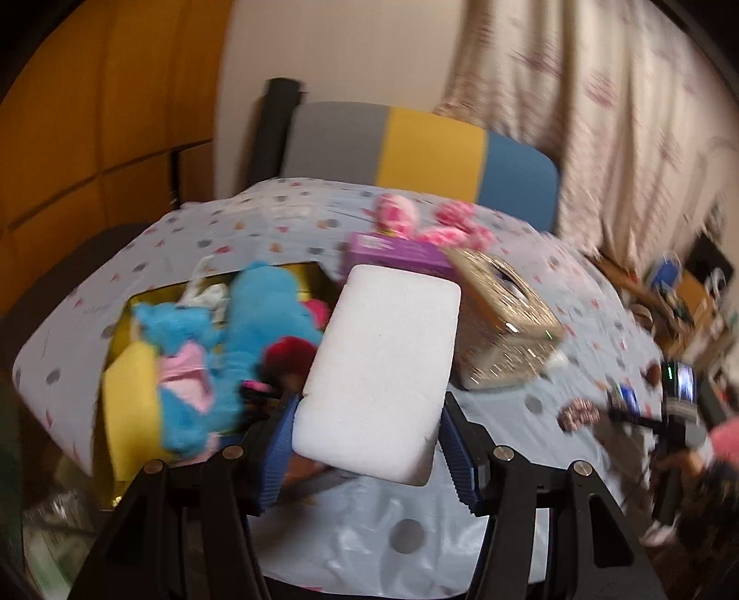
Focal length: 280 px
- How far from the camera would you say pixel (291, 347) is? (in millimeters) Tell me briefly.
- Pixel (291, 347) appears at a camera distance of 211 millimeters.
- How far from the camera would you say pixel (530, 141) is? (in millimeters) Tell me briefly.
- Pixel (530, 141) appears at a camera distance of 927 millimeters.
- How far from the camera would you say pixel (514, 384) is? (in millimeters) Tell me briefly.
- Pixel (514, 384) appears at a camera distance of 317 millimeters.
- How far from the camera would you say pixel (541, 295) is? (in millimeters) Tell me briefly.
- Pixel (541, 295) appears at a camera distance of 549 millimeters.
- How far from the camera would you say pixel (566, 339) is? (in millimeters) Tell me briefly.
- Pixel (566, 339) appears at a camera distance of 444 millimeters.
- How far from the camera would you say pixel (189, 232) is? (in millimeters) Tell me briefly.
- Pixel (189, 232) appears at a camera distance of 529 millimeters.
